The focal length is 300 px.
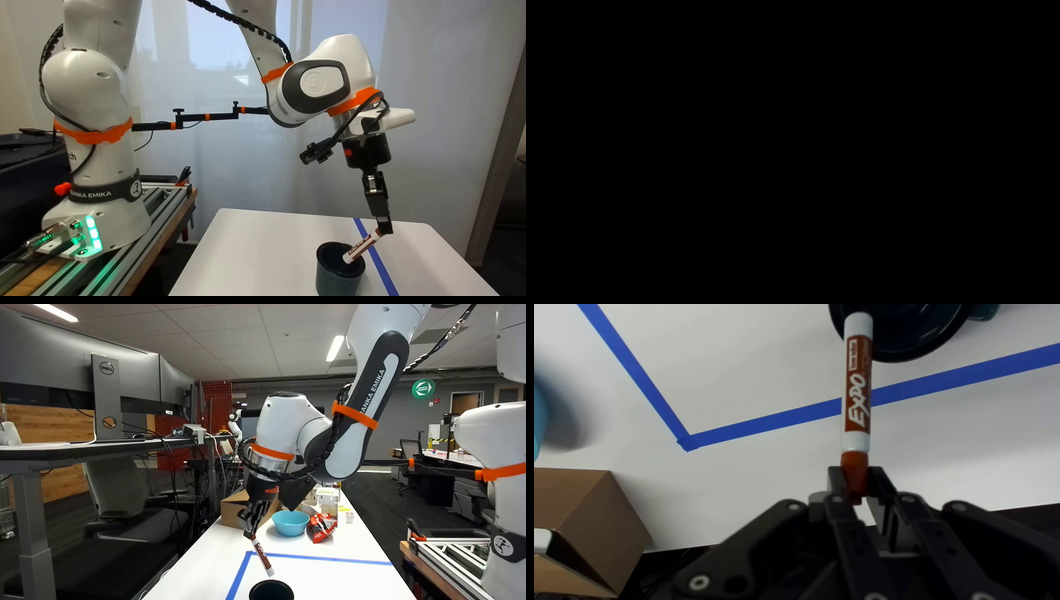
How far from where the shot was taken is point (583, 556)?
45.7 centimetres

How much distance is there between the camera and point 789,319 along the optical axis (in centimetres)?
31.8

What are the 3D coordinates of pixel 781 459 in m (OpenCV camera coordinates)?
(-0.026, 0.009, 0.449)

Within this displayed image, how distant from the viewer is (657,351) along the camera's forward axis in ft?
1.173

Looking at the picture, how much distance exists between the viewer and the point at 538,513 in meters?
0.440

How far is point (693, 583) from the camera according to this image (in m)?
0.082

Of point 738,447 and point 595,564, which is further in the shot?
point 595,564

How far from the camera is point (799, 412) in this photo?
0.393 m

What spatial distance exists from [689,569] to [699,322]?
0.310 metres

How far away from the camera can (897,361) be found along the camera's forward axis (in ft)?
0.757

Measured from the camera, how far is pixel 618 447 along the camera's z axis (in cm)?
47.0

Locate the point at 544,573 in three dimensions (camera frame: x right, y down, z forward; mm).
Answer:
(-391, 185, 464)

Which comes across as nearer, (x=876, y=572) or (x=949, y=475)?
(x=876, y=572)

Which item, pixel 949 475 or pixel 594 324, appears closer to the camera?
pixel 594 324

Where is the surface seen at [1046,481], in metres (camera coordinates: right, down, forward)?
(0.347, 0.040, 0.423)

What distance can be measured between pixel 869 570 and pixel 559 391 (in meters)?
0.492

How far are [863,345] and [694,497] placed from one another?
0.434 m

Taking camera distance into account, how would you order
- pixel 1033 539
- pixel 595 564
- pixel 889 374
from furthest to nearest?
1. pixel 595 564
2. pixel 889 374
3. pixel 1033 539

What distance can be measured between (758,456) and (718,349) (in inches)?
6.44

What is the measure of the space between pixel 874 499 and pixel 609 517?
51.6 cm

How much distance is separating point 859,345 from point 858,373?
0.019 metres

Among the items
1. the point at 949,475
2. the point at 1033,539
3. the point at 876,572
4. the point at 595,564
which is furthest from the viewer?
the point at 595,564

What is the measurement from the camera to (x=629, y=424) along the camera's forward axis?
0.436 metres
